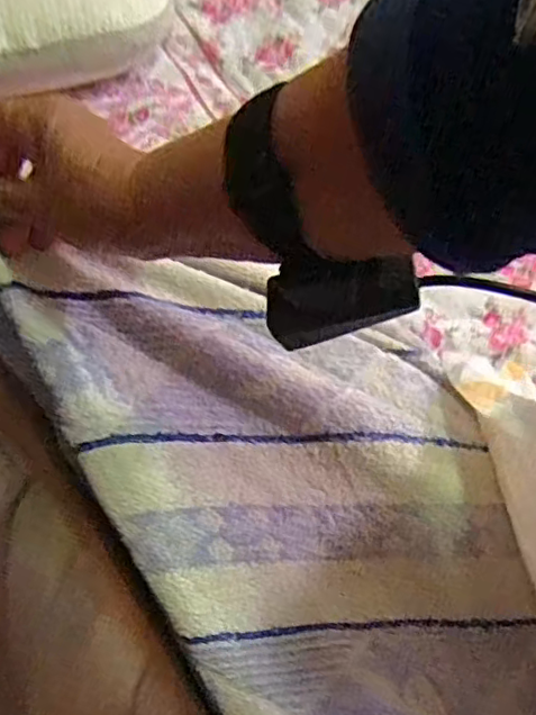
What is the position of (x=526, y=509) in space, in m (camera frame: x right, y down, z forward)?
(0.145, 0.086, 0.354)

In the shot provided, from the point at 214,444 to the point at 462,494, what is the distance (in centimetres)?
14.9

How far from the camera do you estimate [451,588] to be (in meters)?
0.359

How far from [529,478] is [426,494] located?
0.186ft

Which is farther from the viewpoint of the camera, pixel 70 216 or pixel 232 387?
pixel 232 387

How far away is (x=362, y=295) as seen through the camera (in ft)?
0.982

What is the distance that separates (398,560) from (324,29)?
58.5 centimetres

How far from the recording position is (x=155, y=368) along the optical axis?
382 millimetres

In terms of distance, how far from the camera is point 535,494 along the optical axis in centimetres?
34.7

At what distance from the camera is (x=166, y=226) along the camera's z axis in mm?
310

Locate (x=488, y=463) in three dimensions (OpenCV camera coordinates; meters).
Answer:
(0.134, 0.067, 0.393)

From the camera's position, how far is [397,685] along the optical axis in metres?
0.322

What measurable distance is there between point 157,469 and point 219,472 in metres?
0.035

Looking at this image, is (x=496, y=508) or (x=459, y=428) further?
(x=459, y=428)

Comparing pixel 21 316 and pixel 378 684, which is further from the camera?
pixel 21 316

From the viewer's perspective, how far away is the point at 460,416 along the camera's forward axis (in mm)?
420

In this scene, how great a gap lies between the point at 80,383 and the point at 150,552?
3.93 inches

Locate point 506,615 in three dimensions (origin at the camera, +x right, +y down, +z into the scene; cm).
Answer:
(14.0, 15.1, 35.6)

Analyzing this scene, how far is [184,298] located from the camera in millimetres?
408

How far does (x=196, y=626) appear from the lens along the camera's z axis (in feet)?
1.051

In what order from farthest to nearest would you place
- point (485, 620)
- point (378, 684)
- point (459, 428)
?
point (459, 428) > point (485, 620) > point (378, 684)

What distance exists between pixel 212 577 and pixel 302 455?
8.8 cm

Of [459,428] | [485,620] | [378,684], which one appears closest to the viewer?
[378,684]
